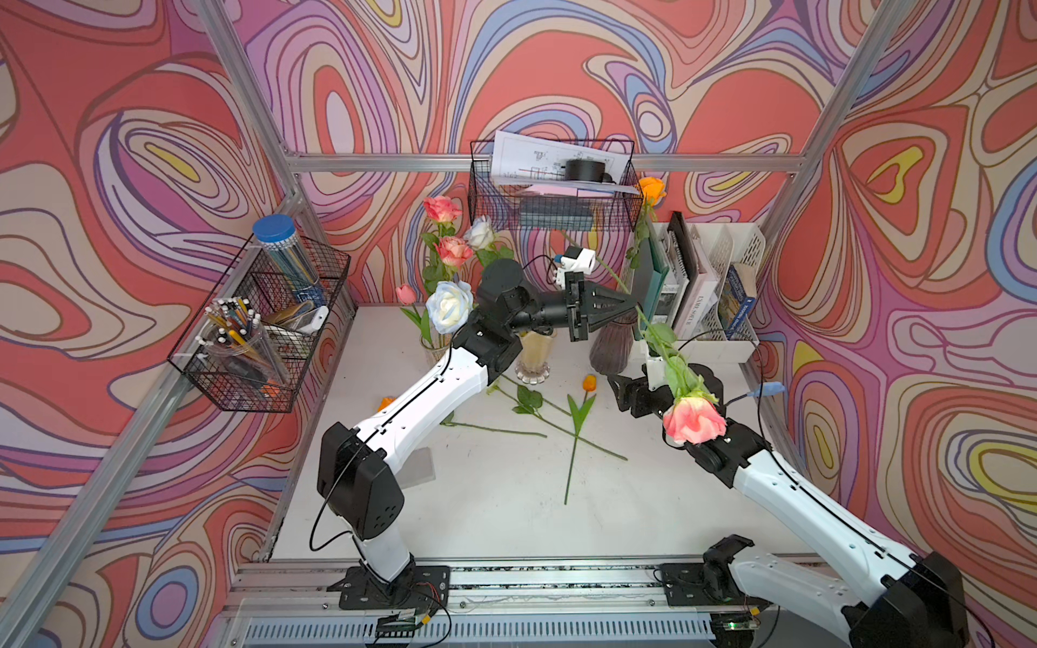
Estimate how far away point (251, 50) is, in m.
0.753
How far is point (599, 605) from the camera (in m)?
0.736
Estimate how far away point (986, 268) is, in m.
0.567
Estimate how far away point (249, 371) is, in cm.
68.2
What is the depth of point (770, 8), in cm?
72.5
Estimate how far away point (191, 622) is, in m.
0.665
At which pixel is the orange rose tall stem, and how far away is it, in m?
(653, 191), 0.876 m
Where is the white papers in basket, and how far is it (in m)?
(517, 160), 0.877 m
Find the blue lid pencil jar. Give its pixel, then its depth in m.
(277, 233), 0.715 m
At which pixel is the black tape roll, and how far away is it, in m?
(591, 171), 0.837 m
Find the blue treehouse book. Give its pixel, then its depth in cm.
(735, 306), 102.7 cm
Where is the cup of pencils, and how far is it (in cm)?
(234, 335), 58.4 cm
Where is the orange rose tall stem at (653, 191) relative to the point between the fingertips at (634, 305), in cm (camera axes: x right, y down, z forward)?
12.4, -27.9, 29.1
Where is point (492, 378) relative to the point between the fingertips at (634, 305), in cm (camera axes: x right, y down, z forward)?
-20.9, 10.7, -1.3
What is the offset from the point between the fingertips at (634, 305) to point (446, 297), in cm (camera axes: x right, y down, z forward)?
-28.3, -1.6, 3.4
